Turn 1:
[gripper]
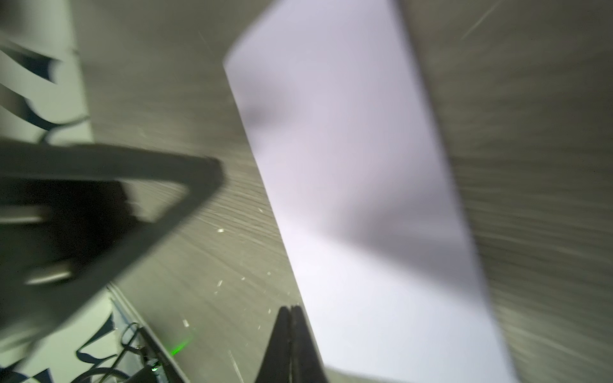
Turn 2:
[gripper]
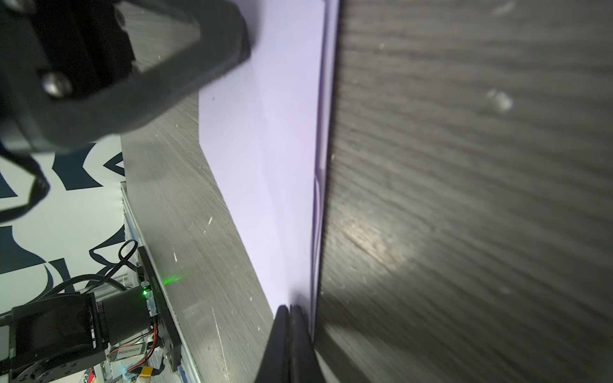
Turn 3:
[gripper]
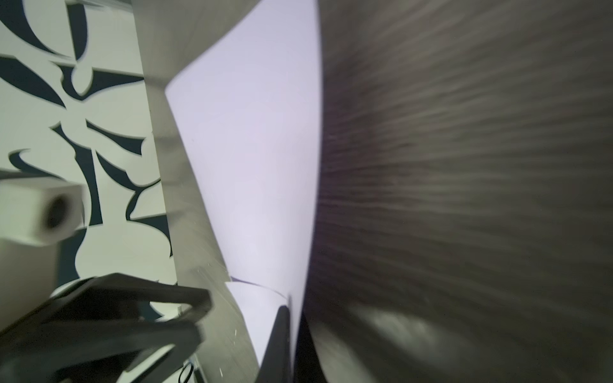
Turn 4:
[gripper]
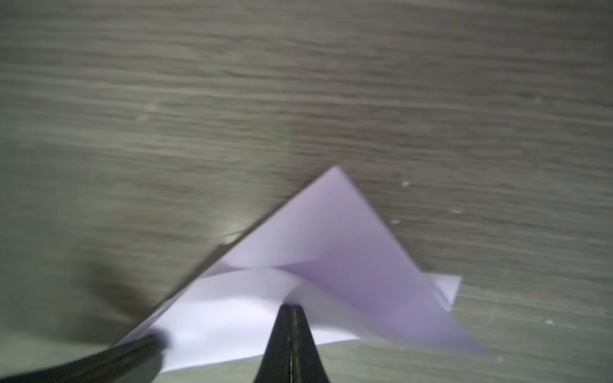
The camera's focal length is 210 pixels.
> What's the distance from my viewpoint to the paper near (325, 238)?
85 mm
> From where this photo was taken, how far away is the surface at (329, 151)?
77 mm
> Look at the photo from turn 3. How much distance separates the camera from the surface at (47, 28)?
443 mm
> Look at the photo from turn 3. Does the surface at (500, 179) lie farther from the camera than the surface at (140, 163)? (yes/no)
No
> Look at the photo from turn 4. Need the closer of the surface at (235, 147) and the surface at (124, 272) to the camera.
The surface at (235, 147)
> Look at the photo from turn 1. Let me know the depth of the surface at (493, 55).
79 mm
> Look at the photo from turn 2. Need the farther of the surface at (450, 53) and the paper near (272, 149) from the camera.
The paper near (272, 149)
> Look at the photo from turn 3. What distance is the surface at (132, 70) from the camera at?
519 mm
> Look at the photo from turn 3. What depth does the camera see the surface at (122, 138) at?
519 mm
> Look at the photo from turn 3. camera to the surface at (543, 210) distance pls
40 mm
